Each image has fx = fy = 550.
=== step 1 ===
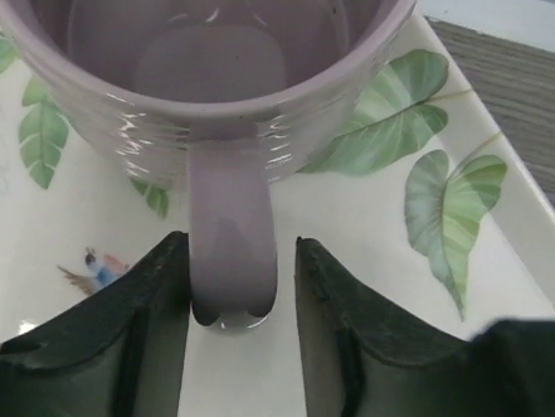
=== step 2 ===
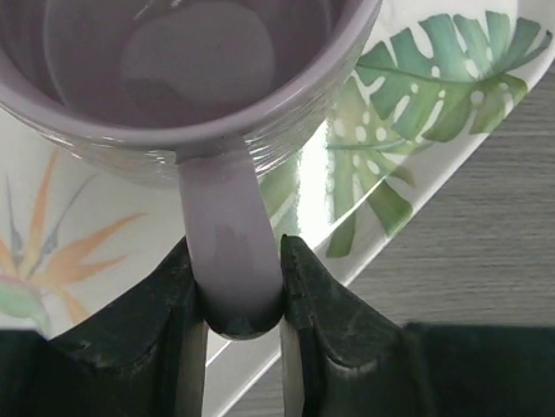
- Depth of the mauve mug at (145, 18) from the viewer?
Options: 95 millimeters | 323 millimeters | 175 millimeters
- 175 millimeters
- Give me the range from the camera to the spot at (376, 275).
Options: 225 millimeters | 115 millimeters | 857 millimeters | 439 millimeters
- 225 millimeters
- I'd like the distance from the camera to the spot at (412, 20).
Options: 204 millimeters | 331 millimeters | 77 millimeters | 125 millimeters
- 204 millimeters
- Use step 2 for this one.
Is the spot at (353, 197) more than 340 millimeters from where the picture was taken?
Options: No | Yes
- No
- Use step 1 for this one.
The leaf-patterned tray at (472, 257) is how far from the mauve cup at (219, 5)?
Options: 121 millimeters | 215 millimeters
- 121 millimeters
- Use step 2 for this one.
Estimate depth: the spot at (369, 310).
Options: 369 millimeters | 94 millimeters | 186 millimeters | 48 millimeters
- 94 millimeters
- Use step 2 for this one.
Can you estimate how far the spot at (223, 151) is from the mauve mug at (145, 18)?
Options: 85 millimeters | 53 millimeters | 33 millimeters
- 85 millimeters
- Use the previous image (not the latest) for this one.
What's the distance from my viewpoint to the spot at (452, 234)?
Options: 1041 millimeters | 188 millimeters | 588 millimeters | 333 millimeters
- 188 millimeters
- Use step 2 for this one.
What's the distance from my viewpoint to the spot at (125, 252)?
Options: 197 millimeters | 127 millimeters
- 197 millimeters
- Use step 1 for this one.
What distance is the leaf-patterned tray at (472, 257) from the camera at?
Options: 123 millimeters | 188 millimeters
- 188 millimeters
